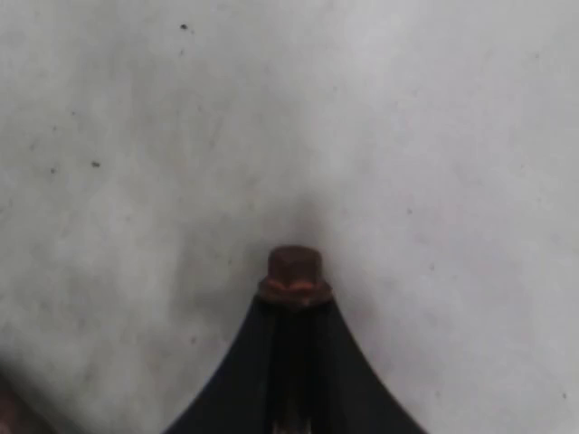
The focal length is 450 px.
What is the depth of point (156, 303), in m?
0.115
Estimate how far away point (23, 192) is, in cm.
11.3
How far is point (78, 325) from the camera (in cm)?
11.6
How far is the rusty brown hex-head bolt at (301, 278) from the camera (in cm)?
10.4
